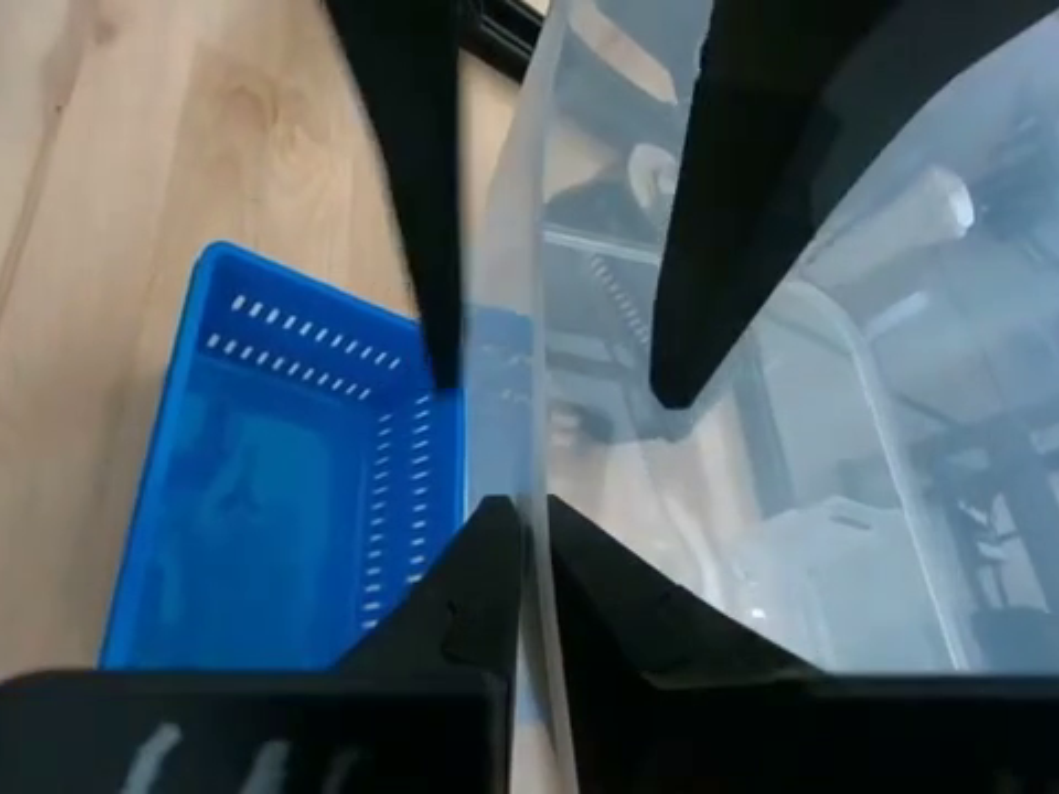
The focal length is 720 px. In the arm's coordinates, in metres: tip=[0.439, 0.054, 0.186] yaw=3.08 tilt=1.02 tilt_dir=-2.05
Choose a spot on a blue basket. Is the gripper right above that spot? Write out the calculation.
Blue basket: pixel (294, 486)
Going straight down, the gripper lands at: (181, 686)
Error right in the picture ≈ 0.031 m
Error up in the picture ≈ 0.082 m
Picture right, in the arm's axes = (cos(yaw), sin(yaw)) = (cos(3.08), sin(3.08)) = (-0.998, 0.062)
Picture up, in the arm's axes = (-sin(yaw), cos(yaw)) = (-0.062, -0.998)
Move = error right × picture right + error up × picture up = 0.031 × (-0.998, 0.062) + 0.082 × (-0.062, -0.998) = (-0.036, -0.080) m
New position = tip + move = (0.439, 0.054) + (-0.036, -0.080) = (0.403, -0.026) m
Length of the move = √((-0.036)² + (-0.080)²) = 0.088 m
Lined up (within 0.02 m)? 0.088 ≥ 0.02, so no
